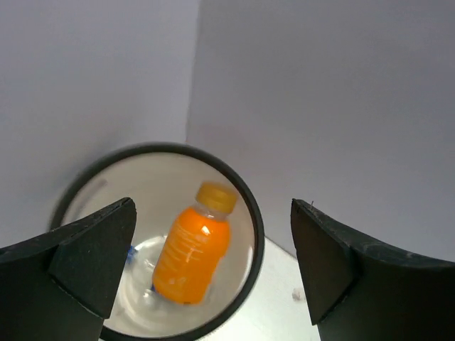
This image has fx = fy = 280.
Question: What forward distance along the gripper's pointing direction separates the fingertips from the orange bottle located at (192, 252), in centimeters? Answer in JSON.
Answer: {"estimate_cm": 3.1}

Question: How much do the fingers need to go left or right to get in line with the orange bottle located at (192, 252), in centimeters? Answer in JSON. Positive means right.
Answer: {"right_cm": -2.4}

